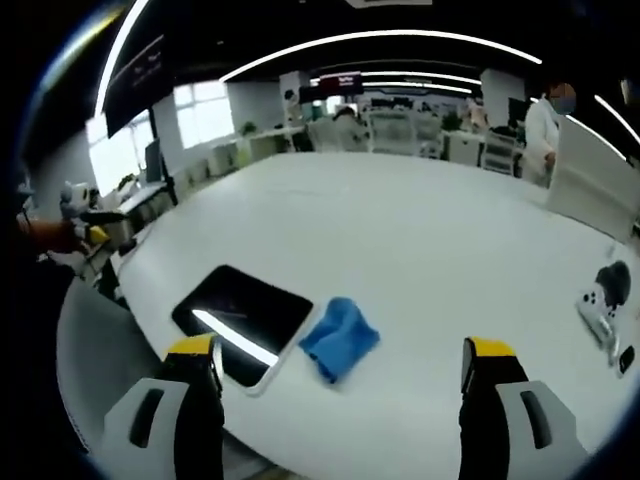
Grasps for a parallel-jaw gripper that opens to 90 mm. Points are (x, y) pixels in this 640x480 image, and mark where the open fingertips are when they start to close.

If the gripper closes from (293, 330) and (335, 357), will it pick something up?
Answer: No

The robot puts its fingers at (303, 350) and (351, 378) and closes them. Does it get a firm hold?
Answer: Yes

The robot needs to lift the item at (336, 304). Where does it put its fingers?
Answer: [[304, 360], [360, 358]]

